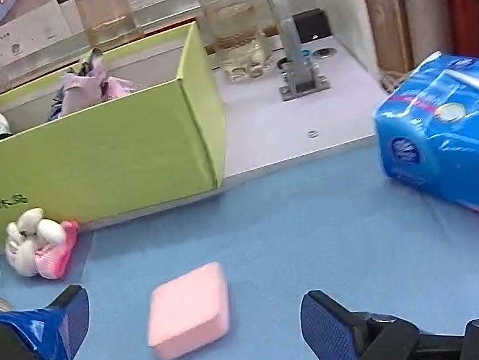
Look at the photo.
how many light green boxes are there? there is one light green box.
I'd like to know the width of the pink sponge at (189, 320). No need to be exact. 5 cm
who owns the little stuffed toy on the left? i can't tell who owns it from the photo.
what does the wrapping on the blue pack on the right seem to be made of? thin, shiny plastic
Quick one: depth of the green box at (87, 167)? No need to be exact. 33 cm
